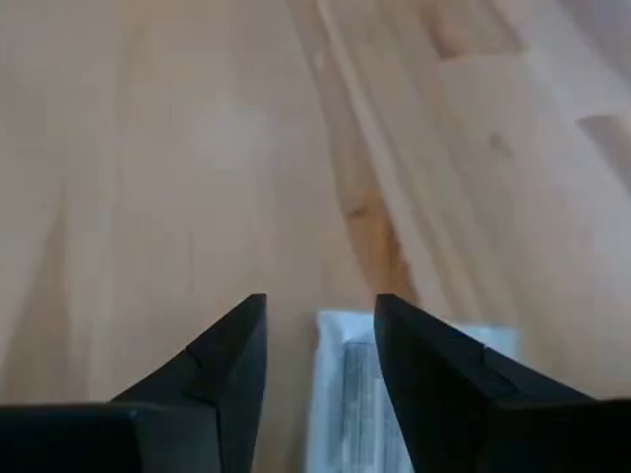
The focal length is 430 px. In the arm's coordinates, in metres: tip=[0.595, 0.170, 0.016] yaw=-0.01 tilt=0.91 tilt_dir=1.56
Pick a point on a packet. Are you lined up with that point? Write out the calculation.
Packet: at (347, 381)
Where the gripper would land if it went straight down: (325, 323)
Error right in the image ≈ 0.006 m
Error up in the image ≈ -0.016 m
Image right, in the arm's axes = (cos(yaw), sin(yaw)) = (cos(-0.01), sin(-0.01)) = (1.000, -0.010)
Image up, in the arm's axes = (-sin(yaw), cos(yaw)) = (0.010, 1.000)
Move = error right * image right + error up * image up = 0.006 * (1.000, -0.010) + (-0.016) * (0.010, 1.000) = (0.006, -0.016) m
Target = tip + move = (0.595, 0.170) + (0.006, -0.016) = (0.601, 0.154) m
Length of the move = sqrt(0.006^2 + (-0.016)^2) = 0.017 m
Lined up (within 0.02 m)? 0.017 < 0.02, so yes
